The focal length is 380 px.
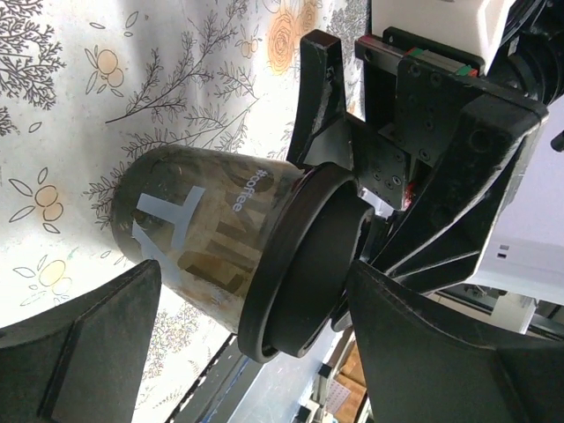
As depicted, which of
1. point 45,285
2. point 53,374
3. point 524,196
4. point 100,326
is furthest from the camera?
point 524,196

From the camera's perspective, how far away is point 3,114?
0.410ft

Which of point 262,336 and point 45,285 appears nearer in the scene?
point 262,336

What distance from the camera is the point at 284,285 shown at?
13.1 cm

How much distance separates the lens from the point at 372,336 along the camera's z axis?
11.6cm

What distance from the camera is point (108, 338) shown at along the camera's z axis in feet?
0.31

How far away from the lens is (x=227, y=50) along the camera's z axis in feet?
0.73

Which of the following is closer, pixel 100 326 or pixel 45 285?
pixel 100 326

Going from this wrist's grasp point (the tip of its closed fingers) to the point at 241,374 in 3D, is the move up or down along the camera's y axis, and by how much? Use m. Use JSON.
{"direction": "down", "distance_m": 0.160}

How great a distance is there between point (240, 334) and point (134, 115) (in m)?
0.11

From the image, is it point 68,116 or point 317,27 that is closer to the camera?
point 68,116

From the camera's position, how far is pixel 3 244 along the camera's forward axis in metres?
0.14

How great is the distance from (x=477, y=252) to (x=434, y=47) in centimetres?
9.5

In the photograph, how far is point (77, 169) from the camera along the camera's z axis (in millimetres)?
158

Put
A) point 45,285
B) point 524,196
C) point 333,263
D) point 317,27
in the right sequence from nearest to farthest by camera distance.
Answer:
1. point 333,263
2. point 45,285
3. point 317,27
4. point 524,196

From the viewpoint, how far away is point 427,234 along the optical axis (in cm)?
15.8

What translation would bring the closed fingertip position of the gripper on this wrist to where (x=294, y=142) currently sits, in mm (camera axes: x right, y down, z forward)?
(18, -58, 59)

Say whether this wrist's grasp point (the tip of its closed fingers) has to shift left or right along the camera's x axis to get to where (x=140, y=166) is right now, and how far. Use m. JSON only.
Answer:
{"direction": "left", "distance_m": 0.058}

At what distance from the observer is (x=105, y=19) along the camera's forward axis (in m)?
0.15

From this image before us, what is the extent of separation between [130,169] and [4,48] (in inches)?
2.88

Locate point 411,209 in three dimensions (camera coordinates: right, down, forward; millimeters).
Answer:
(54, -1, 162)

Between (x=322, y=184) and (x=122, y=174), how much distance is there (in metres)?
0.10

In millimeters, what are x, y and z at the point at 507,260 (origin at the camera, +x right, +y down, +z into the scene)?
(240, 52, 416)

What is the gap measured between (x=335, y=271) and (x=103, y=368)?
76 millimetres

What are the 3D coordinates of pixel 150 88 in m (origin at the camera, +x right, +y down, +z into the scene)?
(-0.064, -0.059, 0.180)

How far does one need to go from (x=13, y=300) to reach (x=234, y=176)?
10.5 cm

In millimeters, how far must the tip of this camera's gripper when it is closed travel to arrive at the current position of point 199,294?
26
